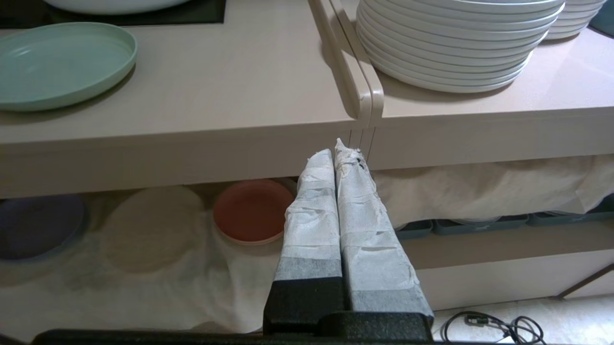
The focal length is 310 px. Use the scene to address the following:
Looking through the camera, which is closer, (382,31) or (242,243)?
(382,31)

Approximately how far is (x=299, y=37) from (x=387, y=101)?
0.633ft

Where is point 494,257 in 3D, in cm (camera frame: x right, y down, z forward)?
(45.9, 20.7, 75.9)

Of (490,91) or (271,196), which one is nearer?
(490,91)

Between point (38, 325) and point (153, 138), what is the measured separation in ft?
2.12

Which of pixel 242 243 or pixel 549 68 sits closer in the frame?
pixel 549 68

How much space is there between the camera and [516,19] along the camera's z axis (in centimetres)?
28.7

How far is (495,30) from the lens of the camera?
29.1 centimetres

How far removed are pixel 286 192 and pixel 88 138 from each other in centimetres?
48.2

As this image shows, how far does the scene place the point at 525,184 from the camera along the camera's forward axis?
2.073 ft

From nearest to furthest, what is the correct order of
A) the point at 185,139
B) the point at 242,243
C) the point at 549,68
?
the point at 185,139
the point at 549,68
the point at 242,243

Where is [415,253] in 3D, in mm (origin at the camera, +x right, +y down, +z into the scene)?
(260, 195, 754)

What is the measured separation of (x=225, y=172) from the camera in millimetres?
366

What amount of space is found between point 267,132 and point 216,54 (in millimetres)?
164

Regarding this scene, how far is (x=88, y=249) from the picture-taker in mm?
677

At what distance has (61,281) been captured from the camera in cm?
63.6

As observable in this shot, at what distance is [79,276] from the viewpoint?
64.4 cm

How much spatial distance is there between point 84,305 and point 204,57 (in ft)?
1.94

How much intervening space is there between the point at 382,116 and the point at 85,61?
374mm

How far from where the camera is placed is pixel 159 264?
0.66m

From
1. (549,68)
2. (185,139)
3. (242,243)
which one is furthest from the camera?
(242,243)

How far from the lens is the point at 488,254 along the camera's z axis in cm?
76.5

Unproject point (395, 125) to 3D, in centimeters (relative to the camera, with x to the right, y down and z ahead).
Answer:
(9.2, -5.1, 32.8)
